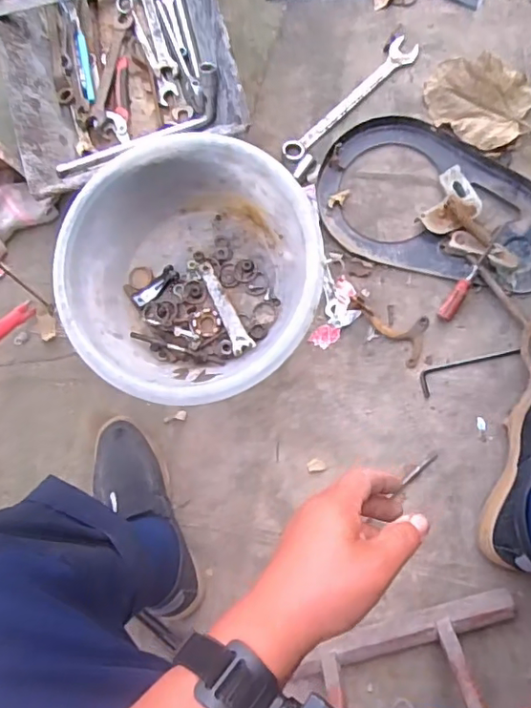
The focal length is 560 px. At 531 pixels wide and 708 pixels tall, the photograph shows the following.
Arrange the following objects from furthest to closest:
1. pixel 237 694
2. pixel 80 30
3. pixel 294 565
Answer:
pixel 80 30
pixel 294 565
pixel 237 694

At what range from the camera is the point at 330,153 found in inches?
30.60

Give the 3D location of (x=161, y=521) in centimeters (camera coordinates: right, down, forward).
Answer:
(-12.6, 20.4, 67.5)

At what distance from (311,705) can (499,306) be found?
58.2 cm

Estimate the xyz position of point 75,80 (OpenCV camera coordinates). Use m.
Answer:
(-0.275, -0.396, 0.805)

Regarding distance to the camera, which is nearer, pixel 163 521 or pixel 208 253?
pixel 163 521

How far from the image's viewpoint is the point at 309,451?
2.469 ft

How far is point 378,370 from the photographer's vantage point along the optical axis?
0.753 m

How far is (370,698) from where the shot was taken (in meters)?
0.698

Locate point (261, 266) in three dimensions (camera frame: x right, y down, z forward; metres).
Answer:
(-0.006, -0.123, 0.782)

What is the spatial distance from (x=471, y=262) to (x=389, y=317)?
0.129 metres

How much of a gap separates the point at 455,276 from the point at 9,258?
0.637m

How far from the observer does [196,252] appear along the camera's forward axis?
0.785 m

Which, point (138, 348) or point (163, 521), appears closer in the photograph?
point (163, 521)

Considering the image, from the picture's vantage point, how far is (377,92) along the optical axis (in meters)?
0.788

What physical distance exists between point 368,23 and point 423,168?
0.229m

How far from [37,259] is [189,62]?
0.358 m

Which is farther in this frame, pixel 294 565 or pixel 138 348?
pixel 138 348

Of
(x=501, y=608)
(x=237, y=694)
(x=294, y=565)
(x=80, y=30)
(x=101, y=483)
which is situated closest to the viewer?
(x=237, y=694)

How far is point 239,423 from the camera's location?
2.513 ft

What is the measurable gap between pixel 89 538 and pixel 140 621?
9.75 inches

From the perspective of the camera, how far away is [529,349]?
0.710 metres

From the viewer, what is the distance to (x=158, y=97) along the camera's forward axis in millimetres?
814
